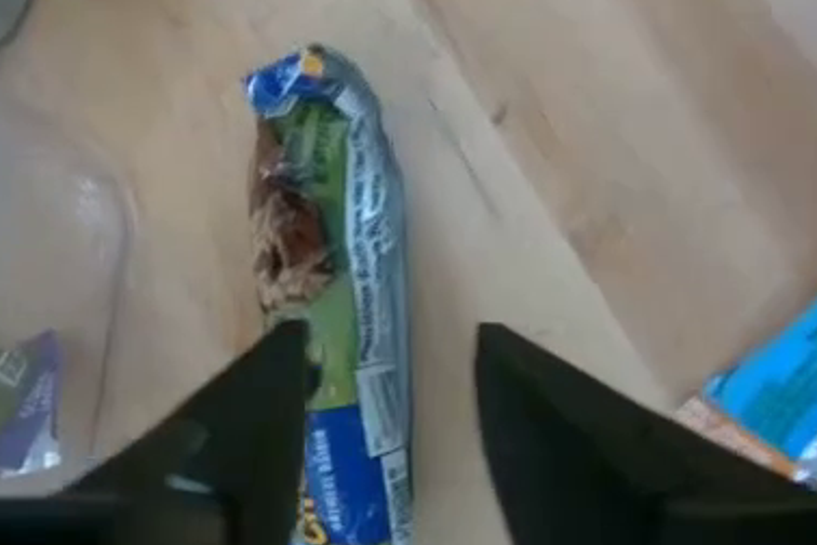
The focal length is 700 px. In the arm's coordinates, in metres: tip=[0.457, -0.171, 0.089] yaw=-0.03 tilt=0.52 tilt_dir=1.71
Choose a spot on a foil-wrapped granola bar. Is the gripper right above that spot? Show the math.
Foil-wrapped granola bar: pixel (344, 342)
Going straight down, the gripper lands at: (394, 350)
Error right in the picture ≈ -0.011 m
Error up in the picture ≈ 0.002 m
Picture right, in the arm's axes = (cos(yaw), sin(yaw)) = (cos(-0.03), sin(-0.03)) = (1.000, -0.030)
Picture up, in the arm's axes = (-sin(yaw), cos(yaw)) = (0.030, 1.000)
Move = error right × picture right + error up × picture up = -0.011 × (1.000, -0.030) + 0.002 × (0.030, 1.000) = (-0.011, 0.002) m
Goal = tip + move = (0.457, -0.171) + (-0.011, 0.002) = (0.446, -0.169) m
Length of the move = √((-0.011)² + 0.002²) = 0.011 m
Lined up (within 0.02 m)? 0.011 < 0.02, so yes
